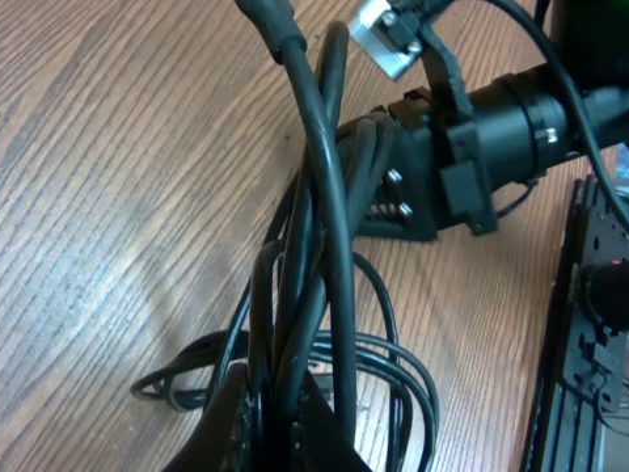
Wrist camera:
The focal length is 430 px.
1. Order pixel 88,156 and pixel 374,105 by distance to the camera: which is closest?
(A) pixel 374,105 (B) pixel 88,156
(B)
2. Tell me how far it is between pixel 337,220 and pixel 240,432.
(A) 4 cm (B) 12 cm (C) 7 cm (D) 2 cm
(A)
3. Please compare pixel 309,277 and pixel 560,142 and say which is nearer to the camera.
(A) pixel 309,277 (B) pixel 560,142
(A)
